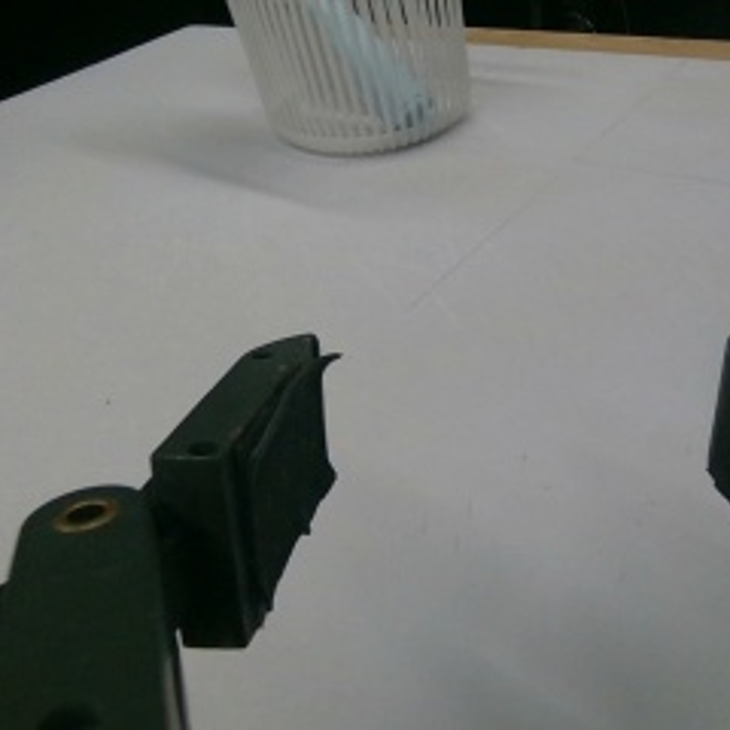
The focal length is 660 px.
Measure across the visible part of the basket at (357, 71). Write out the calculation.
Real span ~ 11.7 cm
Opposite edges: (253, 77), (466, 77)
Apparent span = 466 - 253 = 213 px
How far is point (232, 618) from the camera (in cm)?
7.3
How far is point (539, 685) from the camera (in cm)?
14.2
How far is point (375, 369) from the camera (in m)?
0.23
